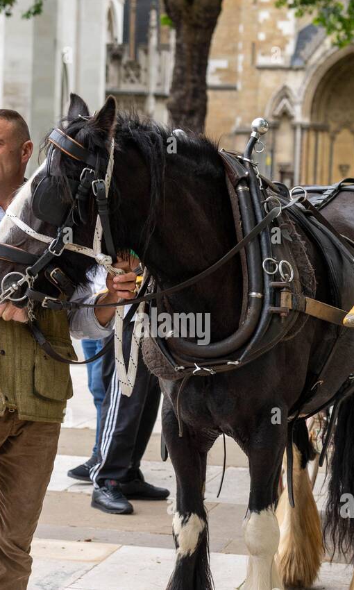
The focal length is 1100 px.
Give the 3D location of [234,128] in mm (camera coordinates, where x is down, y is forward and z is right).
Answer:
(-6312, 42445, 2205)

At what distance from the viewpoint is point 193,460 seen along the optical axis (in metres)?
4.47

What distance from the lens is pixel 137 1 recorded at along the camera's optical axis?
42.9 metres

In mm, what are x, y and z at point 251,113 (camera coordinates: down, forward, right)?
(-6708, 41344, 2763)

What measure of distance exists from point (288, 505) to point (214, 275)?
2064 mm

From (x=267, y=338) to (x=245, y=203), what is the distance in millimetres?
519

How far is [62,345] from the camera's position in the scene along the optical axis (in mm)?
4010

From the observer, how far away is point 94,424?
9.98m

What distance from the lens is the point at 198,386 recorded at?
168 inches

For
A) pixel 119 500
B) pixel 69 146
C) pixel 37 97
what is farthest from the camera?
pixel 37 97

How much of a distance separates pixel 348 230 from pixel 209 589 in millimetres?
2004

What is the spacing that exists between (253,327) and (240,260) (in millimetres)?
280

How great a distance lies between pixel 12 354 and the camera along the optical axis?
12.8 ft

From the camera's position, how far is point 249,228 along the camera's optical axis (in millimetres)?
4179

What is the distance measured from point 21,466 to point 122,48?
3426cm

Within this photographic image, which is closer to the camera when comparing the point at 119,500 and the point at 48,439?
the point at 48,439

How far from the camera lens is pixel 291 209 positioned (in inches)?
189

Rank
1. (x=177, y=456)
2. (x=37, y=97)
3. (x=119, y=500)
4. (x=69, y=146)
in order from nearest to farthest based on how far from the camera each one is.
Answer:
(x=69, y=146), (x=177, y=456), (x=119, y=500), (x=37, y=97)

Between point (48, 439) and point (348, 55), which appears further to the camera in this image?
point (348, 55)

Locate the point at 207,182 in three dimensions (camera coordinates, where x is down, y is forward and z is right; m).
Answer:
(-0.42, 4.20, 0.11)

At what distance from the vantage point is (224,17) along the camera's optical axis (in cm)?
4370

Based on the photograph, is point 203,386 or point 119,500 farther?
point 119,500

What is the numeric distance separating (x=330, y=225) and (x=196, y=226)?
117cm
